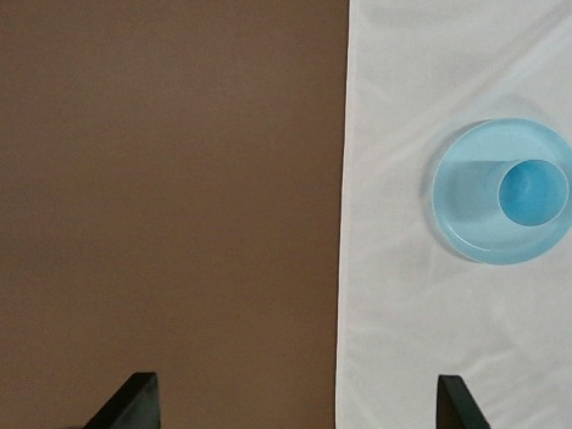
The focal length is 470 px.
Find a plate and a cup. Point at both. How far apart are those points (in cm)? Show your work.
Plate: pixel (467, 218), depth ≈ 60.4 cm
Cup: pixel (533, 191), depth ≈ 57.2 cm
Offset across the image ≈ 7.8 cm
Depth offset = 60.4 − 57.2 = 3.2 cm
Total distance = √(offset across the image² + depth offset²) = √(7.8² + 3.2²) = 8.4 cm
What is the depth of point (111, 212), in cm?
63.4
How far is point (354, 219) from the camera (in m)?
0.62
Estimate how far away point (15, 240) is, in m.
0.65
